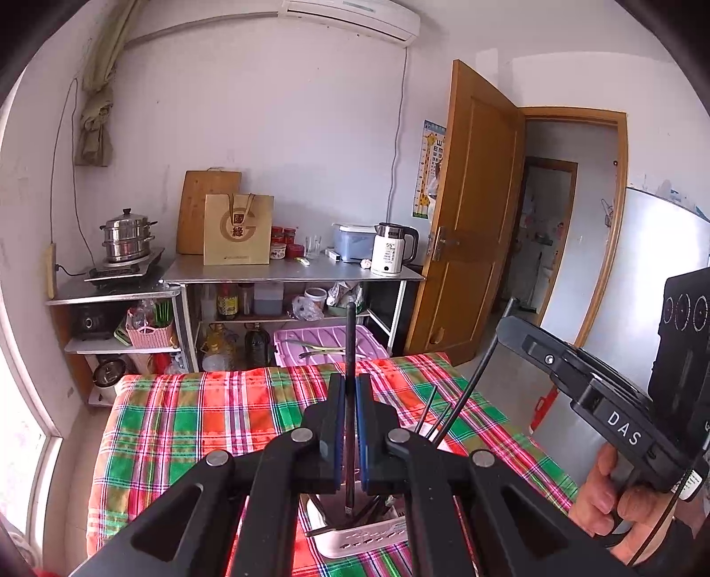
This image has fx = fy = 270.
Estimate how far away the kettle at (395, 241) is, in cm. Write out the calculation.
Physical size ≈ 24.1 cm
Opposite edges: (392, 275), (397, 224)
Size in the image = sqrt((397 - 392)^2 + (275 - 224)^2) = 51 px
Distance from the camera = focal length * physical size / size in the image = 270 * 24.1 / 51 = 127.6 cm
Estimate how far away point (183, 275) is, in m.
0.96
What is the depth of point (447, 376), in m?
0.62
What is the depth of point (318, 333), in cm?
150.3
